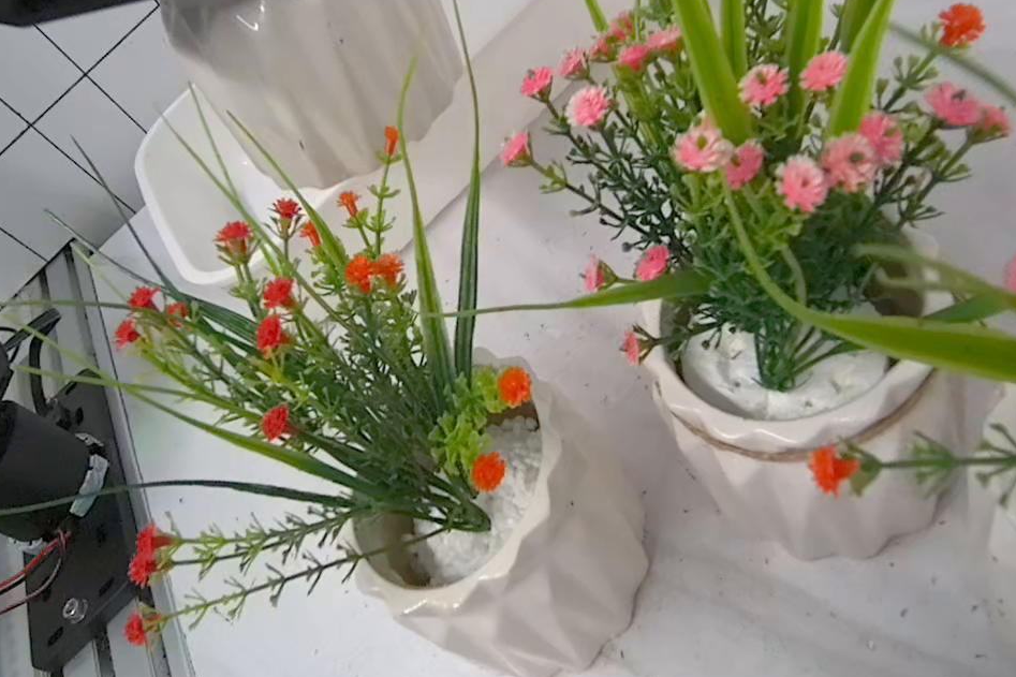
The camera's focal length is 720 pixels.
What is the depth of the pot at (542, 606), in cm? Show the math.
Real size ~ 7.7 cm
Opposite edges: (444, 647), (616, 466)
Apparent size = sqrt((616 - 444)**2 + (647 - 466)**2) = 250 px
Depth = focal length * real size / apparent size = 720 * 7.7 / 250 = 22.2 cm
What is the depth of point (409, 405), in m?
0.21
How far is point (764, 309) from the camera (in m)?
0.18
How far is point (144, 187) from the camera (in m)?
0.47
